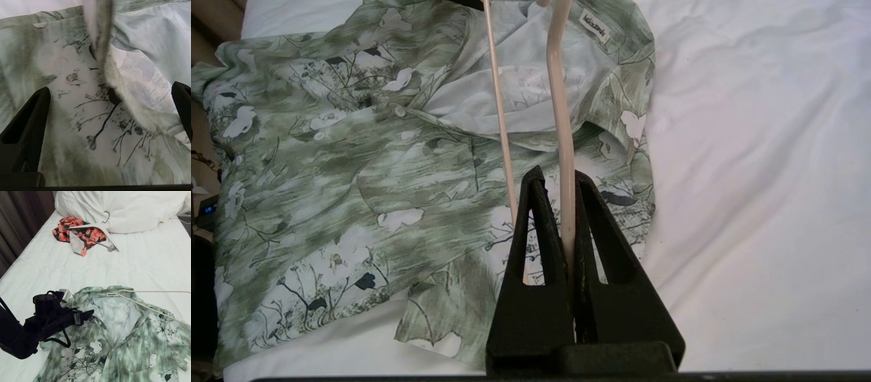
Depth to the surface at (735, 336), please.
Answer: The image puts the surface at (735, 336) at a depth of 23.2 centimeters.
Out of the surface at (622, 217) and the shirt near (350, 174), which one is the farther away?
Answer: Of the surface at (622, 217) and the shirt near (350, 174), the one farther from the camera is the shirt near (350, 174).
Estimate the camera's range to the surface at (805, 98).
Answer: The scene depth at the surface at (805, 98) is 29.9 centimeters.
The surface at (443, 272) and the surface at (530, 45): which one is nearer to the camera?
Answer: Of the surface at (530, 45) and the surface at (443, 272), the one nearer the lens is the surface at (443, 272).
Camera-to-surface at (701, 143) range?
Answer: Judging by eye, the surface at (701, 143) is 30.4 centimeters from the camera.
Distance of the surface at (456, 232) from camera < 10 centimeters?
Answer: No
